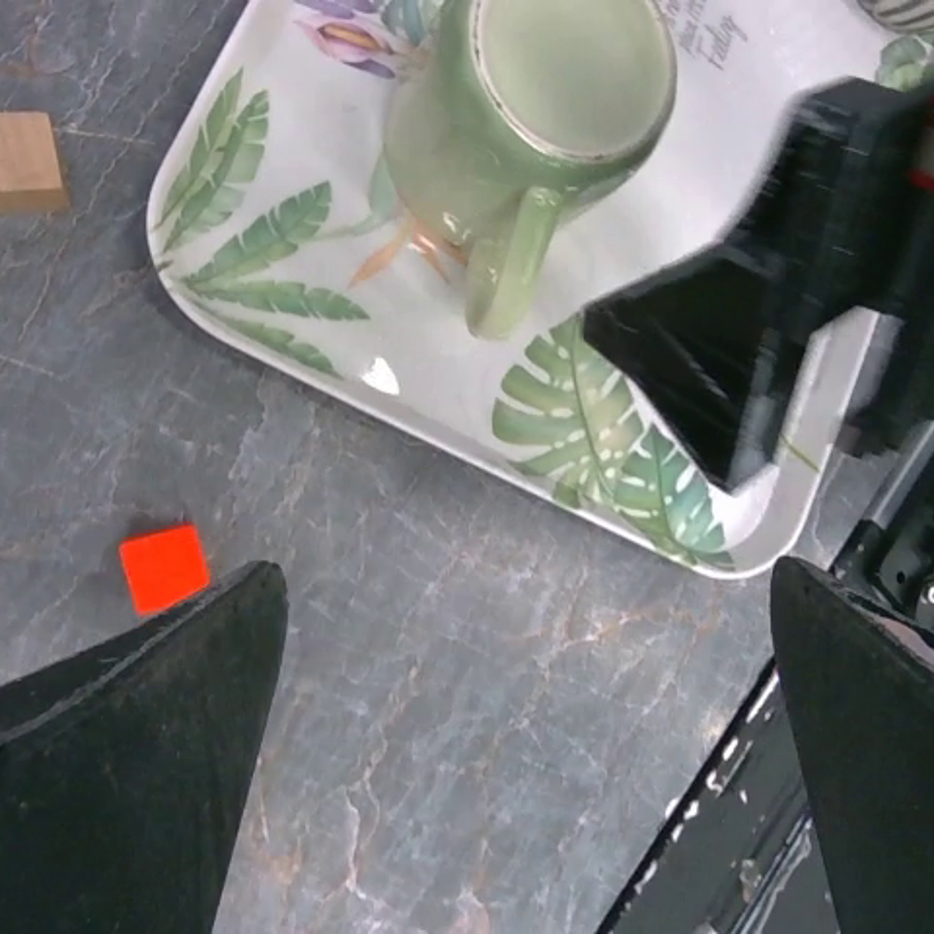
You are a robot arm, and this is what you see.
Question: If a printed copy of the photo were rotated by 180 degrees once, where would the leaf-print tray at [306, 273] be, right or left?
Answer: right

Question: To slide the leaf-print tray at [306, 273] away from the centre of the photo, which side of it should you push on, right or left?
Answer: right

